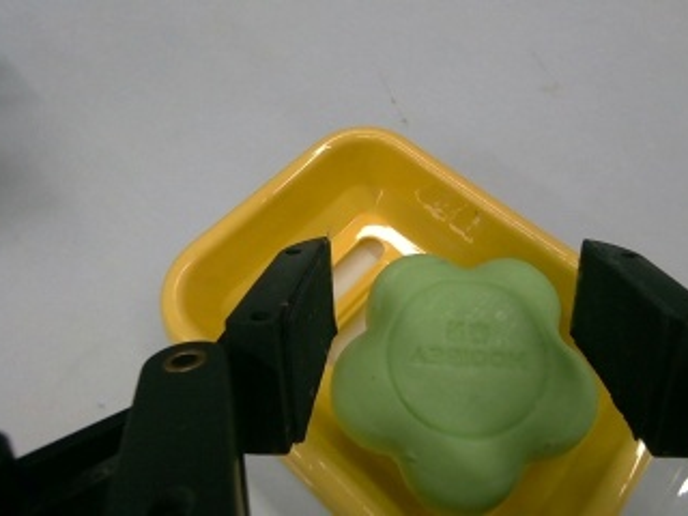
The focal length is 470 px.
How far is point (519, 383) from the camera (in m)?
0.11
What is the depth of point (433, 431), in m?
0.10
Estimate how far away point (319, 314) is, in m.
0.09
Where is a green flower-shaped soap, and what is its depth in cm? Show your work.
Pixel: (463, 385)
Opposite edges: (375, 283), (546, 455)
Apparent size = √((546 - 375)² + (455 - 283)²) = 243 px
Real size ≈ 5.7 cm
Distance = focal length × real size / apparent size = 470 × 5.7 / 243 = 11.0 cm
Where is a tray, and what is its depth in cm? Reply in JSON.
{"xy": [366, 192], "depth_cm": 16.9}
